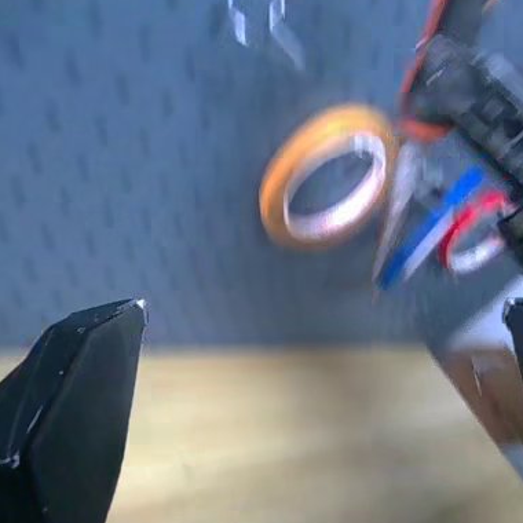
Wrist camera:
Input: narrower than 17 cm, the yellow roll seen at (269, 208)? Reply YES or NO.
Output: YES.
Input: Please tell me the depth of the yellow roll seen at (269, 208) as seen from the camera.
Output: 36.2 cm.
